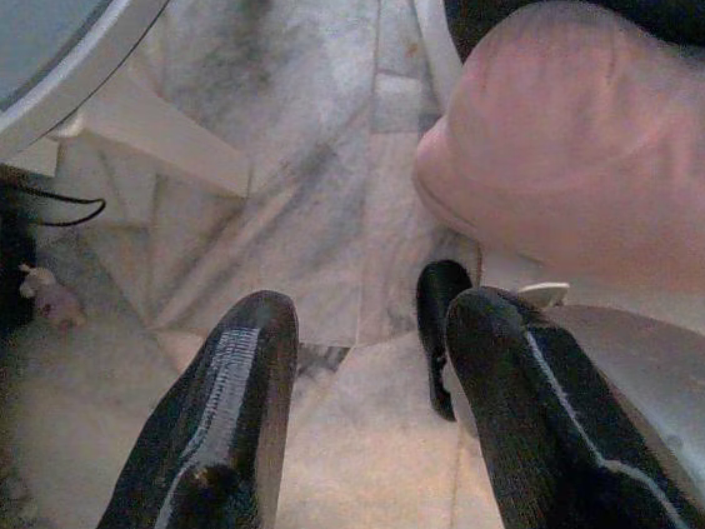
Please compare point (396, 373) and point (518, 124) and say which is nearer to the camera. point (518, 124)
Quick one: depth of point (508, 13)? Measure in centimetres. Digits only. 34.0
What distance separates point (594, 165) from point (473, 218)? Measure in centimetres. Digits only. 12.5
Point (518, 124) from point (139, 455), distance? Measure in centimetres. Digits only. 31.0
